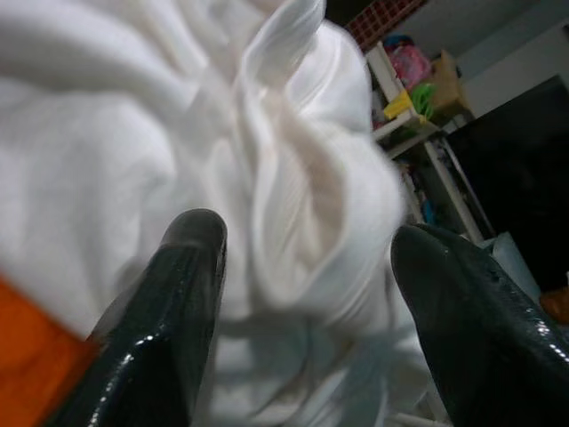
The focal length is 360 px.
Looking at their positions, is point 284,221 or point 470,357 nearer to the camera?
point 470,357

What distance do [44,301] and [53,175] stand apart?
0.04 meters

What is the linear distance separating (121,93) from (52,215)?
4.2 cm

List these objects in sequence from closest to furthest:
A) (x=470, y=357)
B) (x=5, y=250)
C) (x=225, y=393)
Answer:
1. (x=470, y=357)
2. (x=5, y=250)
3. (x=225, y=393)

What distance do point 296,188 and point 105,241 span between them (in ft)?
0.19

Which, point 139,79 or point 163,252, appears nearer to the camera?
point 163,252

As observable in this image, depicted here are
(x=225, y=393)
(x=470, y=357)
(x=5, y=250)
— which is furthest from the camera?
(x=225, y=393)

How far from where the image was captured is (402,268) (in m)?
0.10

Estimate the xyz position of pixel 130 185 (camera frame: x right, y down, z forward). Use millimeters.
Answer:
(-44, -8, 102)

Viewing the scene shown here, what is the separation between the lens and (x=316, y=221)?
11.0 centimetres

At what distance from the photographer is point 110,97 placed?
0.11 m

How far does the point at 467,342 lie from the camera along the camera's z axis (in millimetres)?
68

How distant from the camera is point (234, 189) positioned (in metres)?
0.11

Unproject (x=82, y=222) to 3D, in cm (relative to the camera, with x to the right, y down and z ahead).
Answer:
(-5.6, 0.3, 9.9)

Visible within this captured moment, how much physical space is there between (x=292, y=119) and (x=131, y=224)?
6.5cm

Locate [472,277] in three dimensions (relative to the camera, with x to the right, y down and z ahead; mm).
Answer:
(36, 12, 69)

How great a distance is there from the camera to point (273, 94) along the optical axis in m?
0.14

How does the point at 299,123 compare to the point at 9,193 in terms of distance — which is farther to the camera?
the point at 299,123

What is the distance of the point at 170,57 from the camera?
4.76 inches

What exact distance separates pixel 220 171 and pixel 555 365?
9.6 cm

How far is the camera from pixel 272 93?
0.442 ft

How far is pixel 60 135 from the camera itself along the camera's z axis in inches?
4.12

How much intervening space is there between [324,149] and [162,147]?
5.2cm
